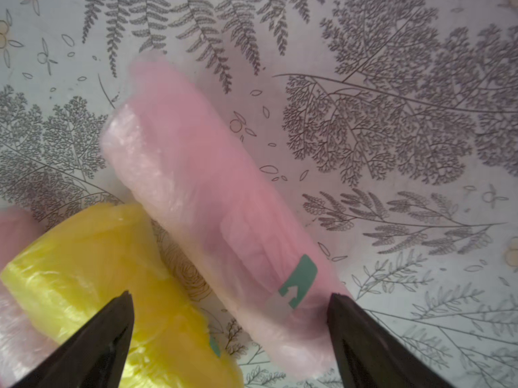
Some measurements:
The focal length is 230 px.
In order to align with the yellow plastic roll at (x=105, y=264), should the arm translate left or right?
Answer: left
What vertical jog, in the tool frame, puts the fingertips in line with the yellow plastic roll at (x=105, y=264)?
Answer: up 0.2 cm
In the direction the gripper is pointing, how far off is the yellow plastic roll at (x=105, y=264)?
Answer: 2.2 cm
